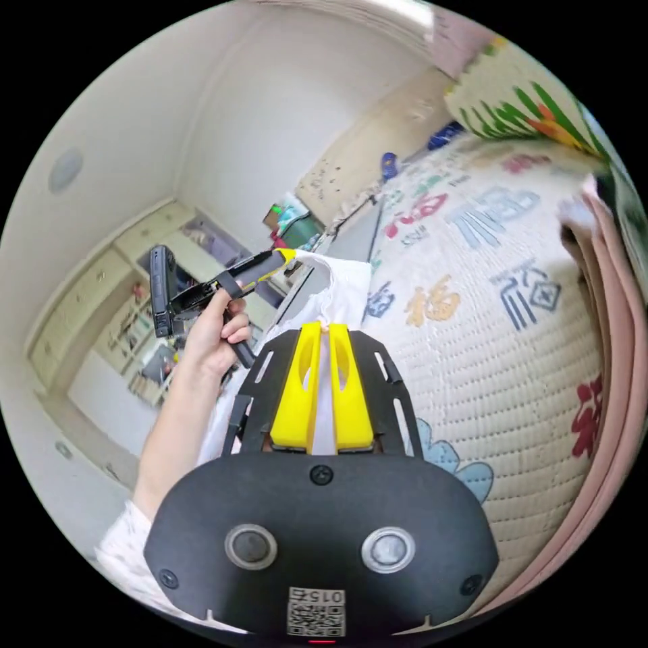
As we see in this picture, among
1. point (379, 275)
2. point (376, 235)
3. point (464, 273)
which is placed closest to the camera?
point (464, 273)

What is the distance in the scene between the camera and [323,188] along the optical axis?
2.064 metres

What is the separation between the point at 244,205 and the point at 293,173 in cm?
103.4

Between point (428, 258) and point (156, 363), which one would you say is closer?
point (428, 258)

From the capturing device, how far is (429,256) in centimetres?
30.4

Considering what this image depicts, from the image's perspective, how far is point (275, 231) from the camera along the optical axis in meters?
2.502

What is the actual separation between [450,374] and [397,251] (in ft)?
1.151

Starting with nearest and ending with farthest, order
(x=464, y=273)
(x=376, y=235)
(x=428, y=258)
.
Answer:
(x=464, y=273)
(x=428, y=258)
(x=376, y=235)

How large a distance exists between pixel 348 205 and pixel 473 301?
2.107 metres

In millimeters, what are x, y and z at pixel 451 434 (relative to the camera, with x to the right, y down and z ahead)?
(109, 90, 128)

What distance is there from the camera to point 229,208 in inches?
104.94

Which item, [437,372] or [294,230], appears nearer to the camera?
[437,372]

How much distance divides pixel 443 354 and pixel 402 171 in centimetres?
196.7

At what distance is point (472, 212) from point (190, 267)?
3.727 meters

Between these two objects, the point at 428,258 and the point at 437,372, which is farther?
the point at 428,258

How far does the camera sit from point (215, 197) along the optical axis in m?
2.524

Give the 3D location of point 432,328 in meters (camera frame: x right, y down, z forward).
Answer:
(0.133, -0.001, 0.215)

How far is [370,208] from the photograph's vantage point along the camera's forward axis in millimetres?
1269

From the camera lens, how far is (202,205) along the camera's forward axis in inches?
105.48

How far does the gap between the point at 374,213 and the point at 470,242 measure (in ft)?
2.980

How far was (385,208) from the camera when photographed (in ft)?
2.928

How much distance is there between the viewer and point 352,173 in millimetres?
1798

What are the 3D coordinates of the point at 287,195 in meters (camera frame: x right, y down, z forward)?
(-0.522, -1.888, 2.284)
